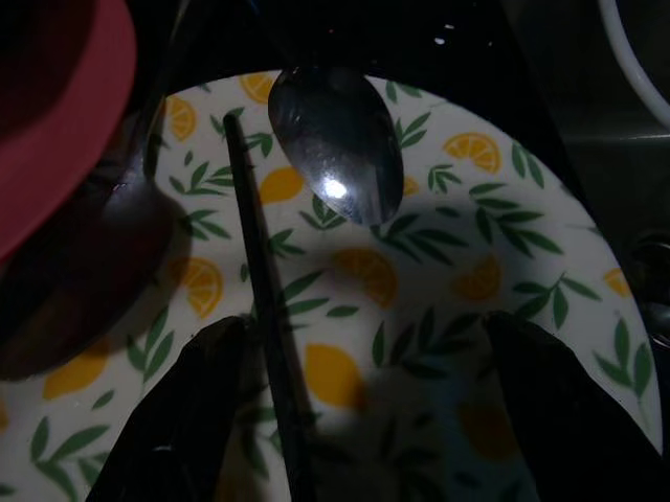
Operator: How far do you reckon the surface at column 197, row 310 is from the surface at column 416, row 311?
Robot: 61 millimetres.
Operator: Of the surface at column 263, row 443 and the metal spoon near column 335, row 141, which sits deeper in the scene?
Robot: The metal spoon near column 335, row 141.
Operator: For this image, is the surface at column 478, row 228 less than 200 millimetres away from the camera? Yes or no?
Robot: Yes.
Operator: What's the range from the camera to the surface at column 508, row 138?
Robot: 145 millimetres.
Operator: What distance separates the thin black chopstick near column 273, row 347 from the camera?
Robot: 102 millimetres.
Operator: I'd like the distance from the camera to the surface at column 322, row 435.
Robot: 105 millimetres.
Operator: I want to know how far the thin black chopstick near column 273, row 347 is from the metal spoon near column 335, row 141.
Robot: 69 millimetres.
